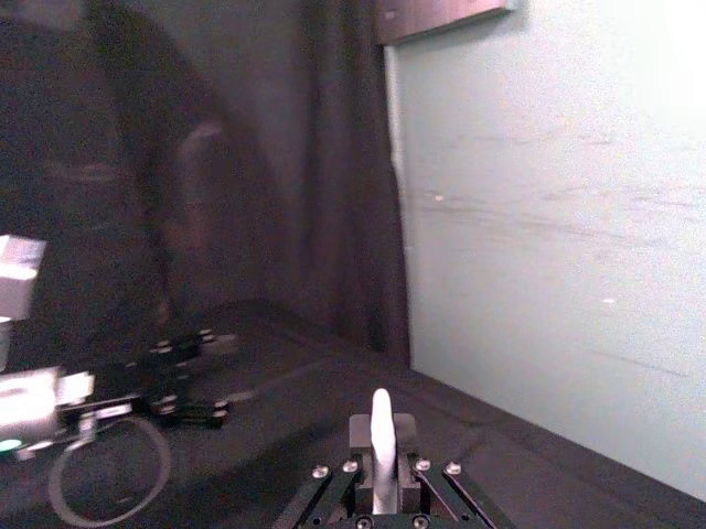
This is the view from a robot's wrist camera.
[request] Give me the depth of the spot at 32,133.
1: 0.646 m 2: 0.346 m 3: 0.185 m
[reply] 1
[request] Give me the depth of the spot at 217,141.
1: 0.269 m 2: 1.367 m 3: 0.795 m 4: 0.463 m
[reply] 3
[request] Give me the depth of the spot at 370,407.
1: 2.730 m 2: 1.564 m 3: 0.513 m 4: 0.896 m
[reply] 3
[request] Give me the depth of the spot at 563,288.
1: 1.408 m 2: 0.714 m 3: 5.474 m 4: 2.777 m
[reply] 2
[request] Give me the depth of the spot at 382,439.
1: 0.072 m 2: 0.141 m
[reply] 2
